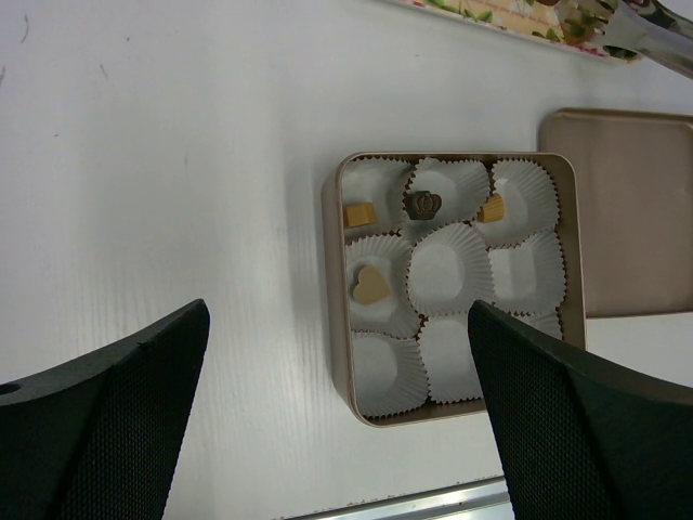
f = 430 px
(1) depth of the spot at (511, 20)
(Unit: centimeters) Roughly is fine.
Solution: About 36 centimetres.
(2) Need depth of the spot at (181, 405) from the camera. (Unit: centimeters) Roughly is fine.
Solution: About 12 centimetres.
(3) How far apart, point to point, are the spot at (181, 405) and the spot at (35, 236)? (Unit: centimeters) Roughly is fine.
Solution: About 23 centimetres.
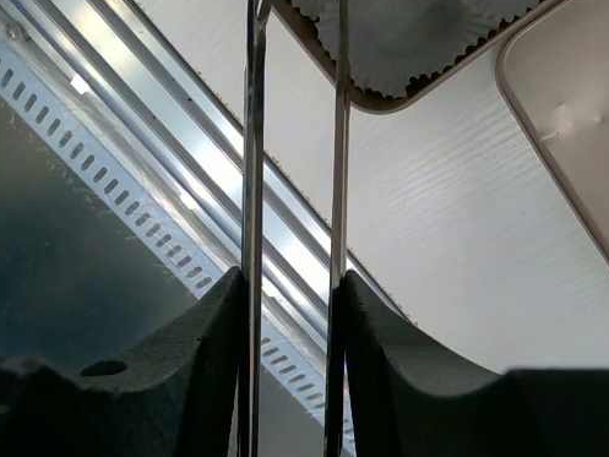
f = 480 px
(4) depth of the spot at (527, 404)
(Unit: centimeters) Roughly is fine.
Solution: About 3 centimetres.
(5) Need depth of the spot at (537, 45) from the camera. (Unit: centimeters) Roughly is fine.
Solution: About 23 centimetres.
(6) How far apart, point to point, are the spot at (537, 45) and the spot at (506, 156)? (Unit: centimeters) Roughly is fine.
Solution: About 6 centimetres.
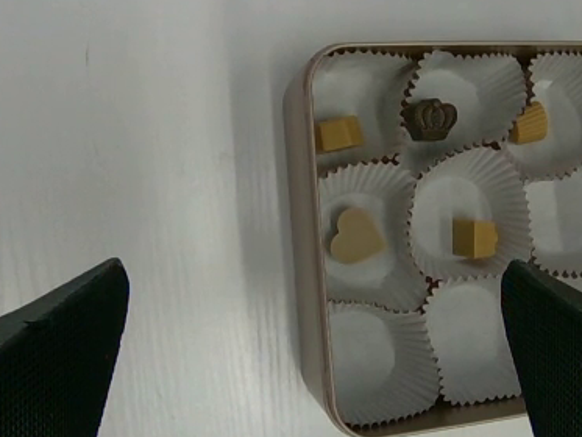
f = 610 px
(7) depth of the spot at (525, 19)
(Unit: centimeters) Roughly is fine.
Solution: About 35 centimetres.
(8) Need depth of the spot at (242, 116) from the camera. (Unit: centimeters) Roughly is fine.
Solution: About 32 centimetres.
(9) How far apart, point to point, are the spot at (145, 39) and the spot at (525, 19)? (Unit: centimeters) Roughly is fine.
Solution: About 22 centimetres.
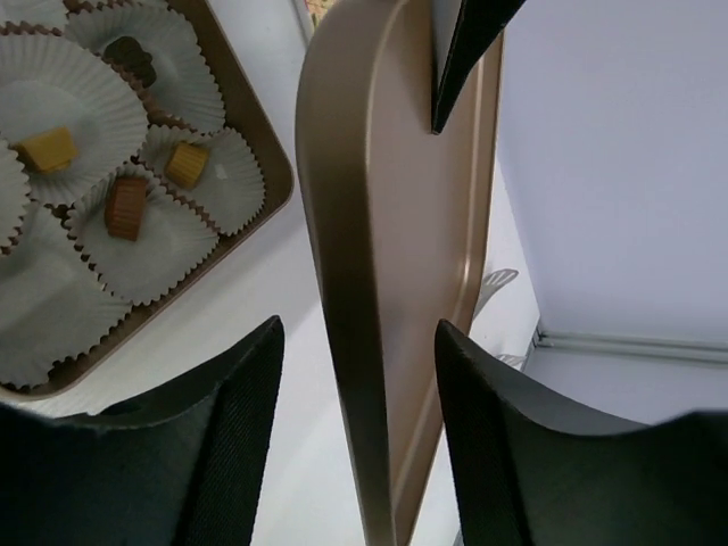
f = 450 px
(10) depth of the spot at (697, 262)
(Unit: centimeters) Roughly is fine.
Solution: About 65 centimetres.
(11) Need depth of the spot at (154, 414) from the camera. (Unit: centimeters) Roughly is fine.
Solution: About 7 centimetres.
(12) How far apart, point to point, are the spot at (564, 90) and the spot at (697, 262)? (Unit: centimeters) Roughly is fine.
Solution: About 33 centimetres.
